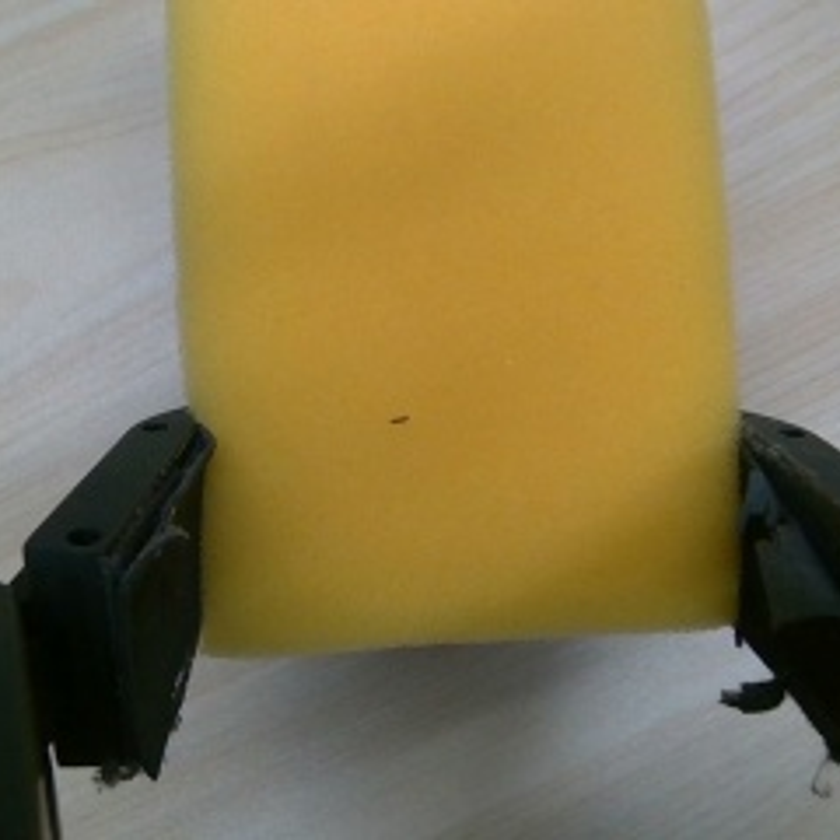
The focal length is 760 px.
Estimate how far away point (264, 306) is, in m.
0.093
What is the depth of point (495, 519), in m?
0.091
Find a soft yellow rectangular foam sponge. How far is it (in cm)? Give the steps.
Pixel: (456, 323)
Opposite edges: (185, 329), (730, 302)
Span in the image = √((730 - 185)² + (329 - 302)²) = 546 px
Physical span ≈ 6.8 cm
Distance = focal length · physical span / span in the image = 760 · 6.8 / 546 = 9.5 cm
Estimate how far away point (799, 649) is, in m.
0.075
